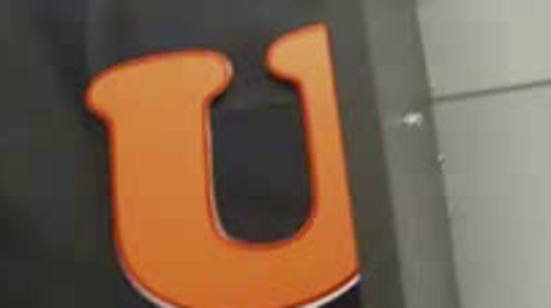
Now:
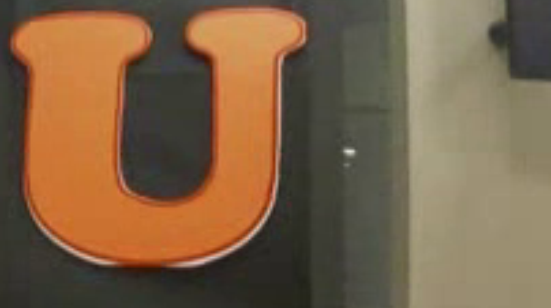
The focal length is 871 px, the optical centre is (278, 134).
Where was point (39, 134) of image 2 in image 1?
[126, 188]
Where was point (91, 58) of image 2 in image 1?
[171, 102]
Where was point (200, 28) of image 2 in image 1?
[281, 54]
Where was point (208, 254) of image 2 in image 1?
[319, 297]
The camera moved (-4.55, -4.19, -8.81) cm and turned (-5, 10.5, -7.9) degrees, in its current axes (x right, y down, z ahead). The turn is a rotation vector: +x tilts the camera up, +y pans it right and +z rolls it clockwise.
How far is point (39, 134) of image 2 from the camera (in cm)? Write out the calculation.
In image 1: (126, 188)
Lens distortion: too large to triangulate
Depth ≈ 84.1 cm
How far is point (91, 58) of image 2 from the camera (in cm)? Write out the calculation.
In image 1: (171, 102)
Lens distortion: too large to triangulate
Depth ≈ 84.9 cm
